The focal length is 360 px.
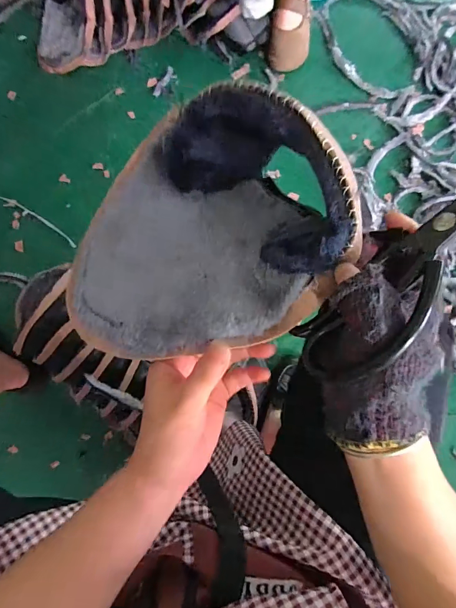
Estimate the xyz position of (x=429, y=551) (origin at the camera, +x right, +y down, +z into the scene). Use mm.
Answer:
(137, 169, 244)

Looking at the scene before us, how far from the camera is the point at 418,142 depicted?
0.827 metres

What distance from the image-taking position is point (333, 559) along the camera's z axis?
30.8cm

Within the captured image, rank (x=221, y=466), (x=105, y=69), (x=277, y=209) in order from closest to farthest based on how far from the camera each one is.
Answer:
(x=277, y=209), (x=221, y=466), (x=105, y=69)

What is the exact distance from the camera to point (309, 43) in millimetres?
862

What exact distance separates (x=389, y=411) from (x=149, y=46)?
39.94 inches

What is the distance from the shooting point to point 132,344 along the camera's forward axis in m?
0.254

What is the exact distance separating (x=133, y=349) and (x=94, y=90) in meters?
0.851

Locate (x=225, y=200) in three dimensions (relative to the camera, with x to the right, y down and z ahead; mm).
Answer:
(-2, -91, 314)

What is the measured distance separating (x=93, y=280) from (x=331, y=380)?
20.0 centimetres

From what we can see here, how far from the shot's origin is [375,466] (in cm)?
24.4

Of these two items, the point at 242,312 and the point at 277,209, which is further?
the point at 277,209

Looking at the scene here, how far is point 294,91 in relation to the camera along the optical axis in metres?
0.849

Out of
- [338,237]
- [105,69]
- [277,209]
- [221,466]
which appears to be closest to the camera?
[338,237]

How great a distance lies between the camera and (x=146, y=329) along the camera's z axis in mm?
255

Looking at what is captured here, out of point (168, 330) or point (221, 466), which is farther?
point (221, 466)

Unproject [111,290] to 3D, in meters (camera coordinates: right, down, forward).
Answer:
(-0.093, -0.011, 0.284)

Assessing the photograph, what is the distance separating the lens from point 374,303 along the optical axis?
0.205 metres

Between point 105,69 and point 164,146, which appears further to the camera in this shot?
point 105,69

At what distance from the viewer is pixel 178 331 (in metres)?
0.247

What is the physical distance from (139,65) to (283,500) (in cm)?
97.8

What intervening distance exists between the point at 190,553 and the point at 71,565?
0.103 metres

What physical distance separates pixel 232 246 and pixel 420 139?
78.5 cm
